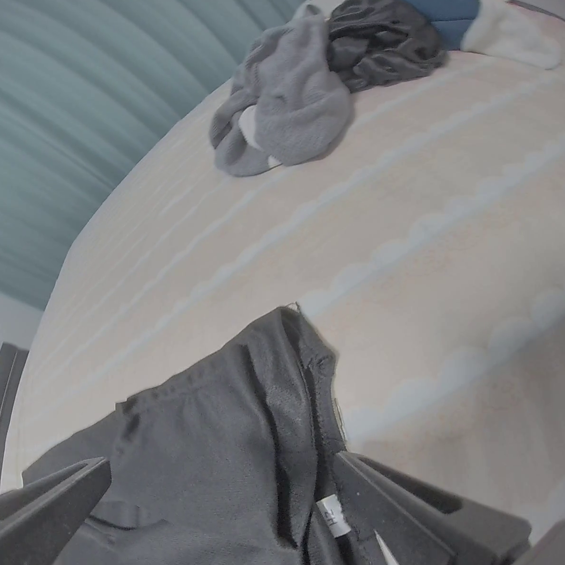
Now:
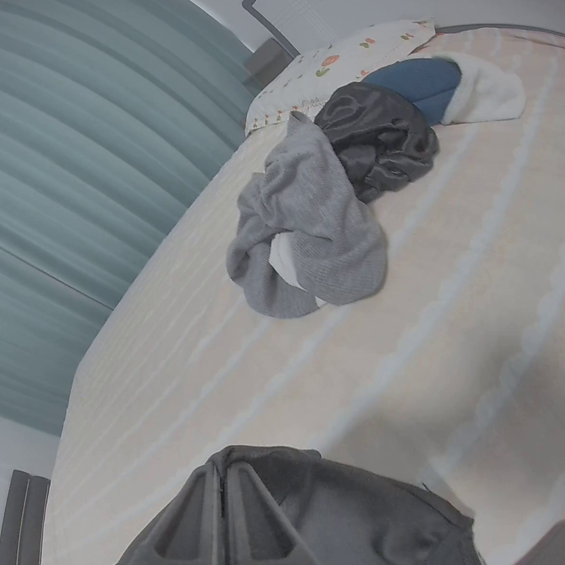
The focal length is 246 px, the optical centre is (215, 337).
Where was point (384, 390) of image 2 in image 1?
[294, 229]
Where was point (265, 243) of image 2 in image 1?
[242, 110]
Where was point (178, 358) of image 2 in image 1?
[151, 217]
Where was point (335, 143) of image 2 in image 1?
[333, 32]
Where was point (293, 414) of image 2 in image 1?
[216, 250]
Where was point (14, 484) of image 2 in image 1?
[2, 356]
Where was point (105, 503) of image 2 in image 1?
[64, 347]
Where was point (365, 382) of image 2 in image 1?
[280, 223]
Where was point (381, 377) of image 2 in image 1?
[296, 219]
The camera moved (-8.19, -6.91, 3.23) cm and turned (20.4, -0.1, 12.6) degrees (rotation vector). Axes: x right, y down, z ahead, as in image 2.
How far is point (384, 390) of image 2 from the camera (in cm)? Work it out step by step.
Same point in image 1: (294, 229)
Lens distortion: too large to triangulate
Depth ≈ 16.7 cm
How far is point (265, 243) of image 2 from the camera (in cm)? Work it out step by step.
Same point in image 1: (242, 110)
Lens distortion: too large to triangulate
Depth ≈ 30.7 cm
